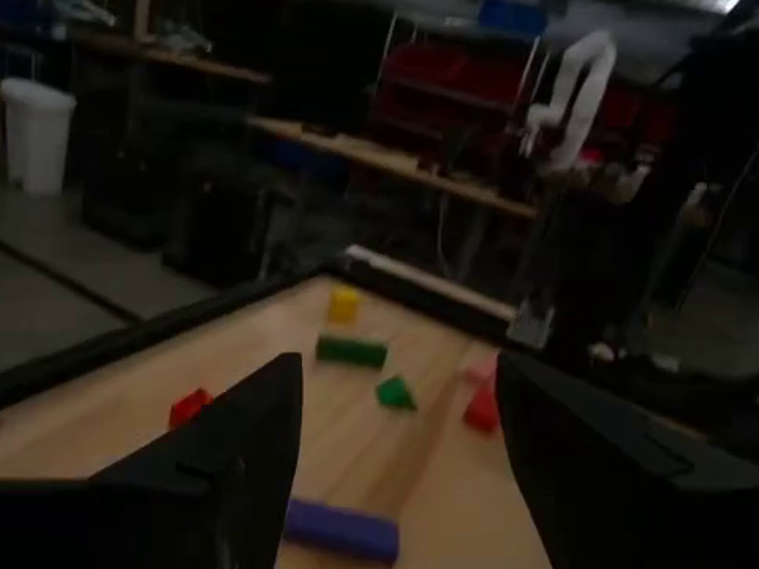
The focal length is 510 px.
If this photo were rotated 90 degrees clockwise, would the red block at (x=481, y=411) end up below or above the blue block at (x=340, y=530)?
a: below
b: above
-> a: below
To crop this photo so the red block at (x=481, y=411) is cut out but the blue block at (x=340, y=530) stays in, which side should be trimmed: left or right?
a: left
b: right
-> b: right
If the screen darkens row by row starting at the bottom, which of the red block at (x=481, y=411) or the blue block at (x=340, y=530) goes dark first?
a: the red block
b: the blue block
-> b: the blue block
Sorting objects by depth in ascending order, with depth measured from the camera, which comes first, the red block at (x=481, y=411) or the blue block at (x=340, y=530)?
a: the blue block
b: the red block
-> a: the blue block
